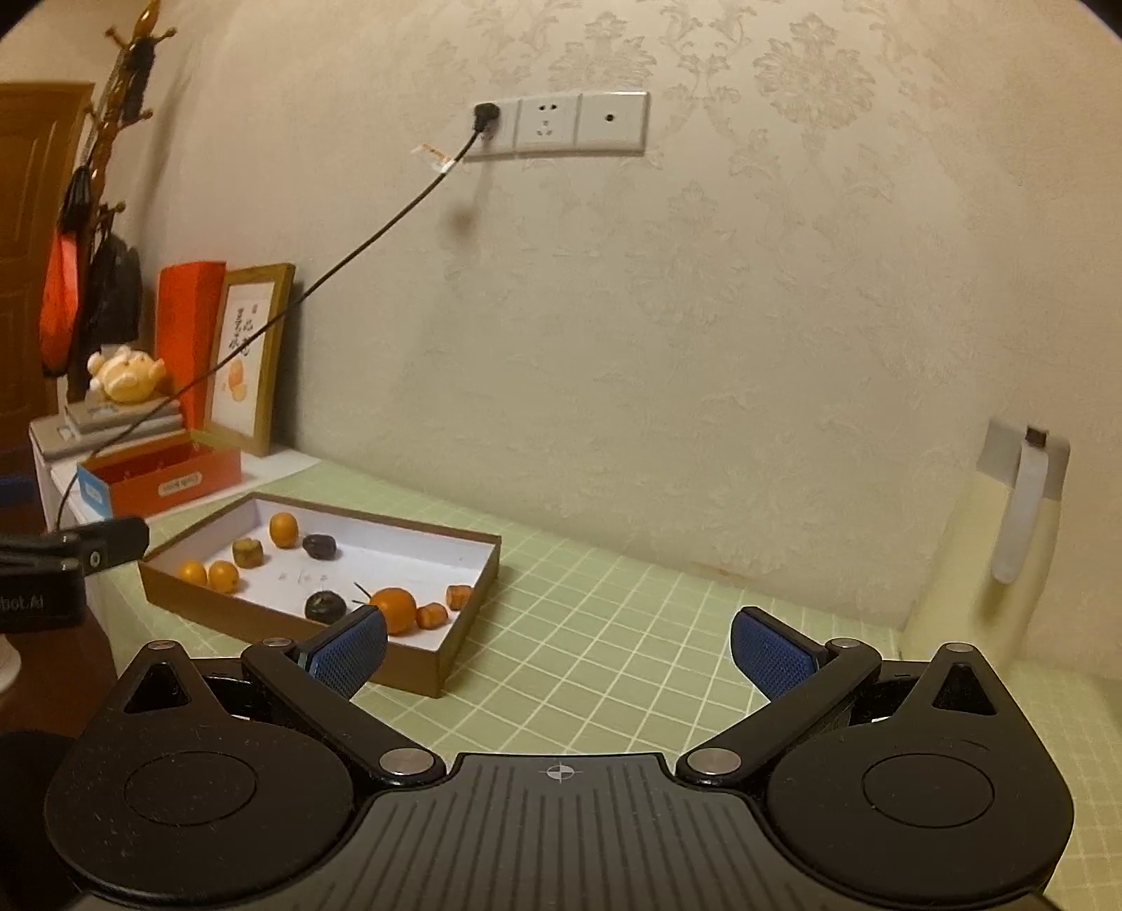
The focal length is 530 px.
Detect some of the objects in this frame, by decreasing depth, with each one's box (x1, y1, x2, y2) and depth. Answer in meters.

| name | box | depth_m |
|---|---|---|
| framed picture | [203, 263, 295, 457] | 0.846 |
| tall red box | [155, 261, 227, 430] | 0.835 |
| shallow brown box | [139, 493, 501, 697] | 0.570 |
| black power plug | [473, 102, 501, 134] | 0.560 |
| orange cardboard box | [77, 432, 242, 519] | 0.539 |
| orange fruit | [269, 512, 299, 549] | 0.533 |
| dark round fruit | [302, 534, 337, 561] | 0.527 |
| brown cube | [231, 537, 264, 568] | 0.483 |
| orange fruit | [417, 603, 449, 630] | 0.449 |
| orange fruit | [208, 560, 240, 594] | 0.431 |
| orange fruit | [369, 588, 417, 636] | 0.426 |
| dark round fruit | [304, 591, 346, 624] | 0.421 |
| orange fruit | [177, 561, 208, 587] | 0.416 |

